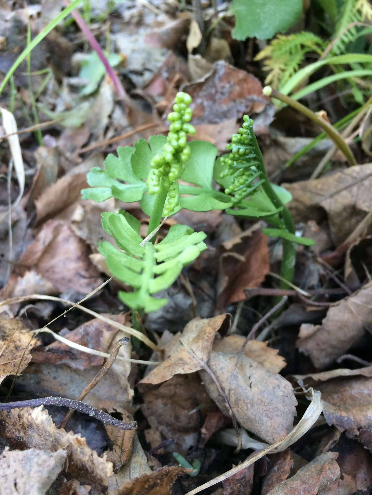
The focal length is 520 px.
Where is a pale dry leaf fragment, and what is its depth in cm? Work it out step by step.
Location: (252, 394)
Opposite edges: (210, 358), (291, 427)
Size in the image = √((291 − 210)² + (427 − 358)²) = 106 px
Real size ≈ 2.4 cm
Distance from the camera = focal length × real size ÷ size in the image = 520 × 2.4 ÷ 106 = 11.8 cm
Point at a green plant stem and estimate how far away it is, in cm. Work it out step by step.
Location: (284, 218)
Opposite edges: (254, 136), (291, 280)
Size in the image = √((291 − 254)² + (280 − 136)²) = 149 px
Real size ≈ 3.9 cm
Distance from the camera = focal length × real size ÷ size in the image = 520 × 3.9 ÷ 149 = 13.6 cm
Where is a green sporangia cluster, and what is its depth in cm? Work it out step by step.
Location: (173, 153)
Opposite edges: (163, 214), (186, 93)
Size in the image = √((186 − 163)² + (214 − 93)²) = 123 px
Real size ≈ 2.2 cm
Distance from the camera = focal length × real size ÷ size in the image = 520 × 2.2 ÷ 123 = 9.3 cm
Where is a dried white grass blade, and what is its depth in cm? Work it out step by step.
Location: (92, 350)
Opposite edges: (34, 331), (160, 363)
Size in the image = √((160 − 34)² + (363 − 331)²) = 130 px
Real size ≈ 3.0 cm
Distance from the camera = focal length × real size ÷ size in the image = 520 × 3.0 ÷ 130 = 12.0 cm
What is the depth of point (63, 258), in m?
0.147
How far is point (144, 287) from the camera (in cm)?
8.4
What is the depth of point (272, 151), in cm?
17.0
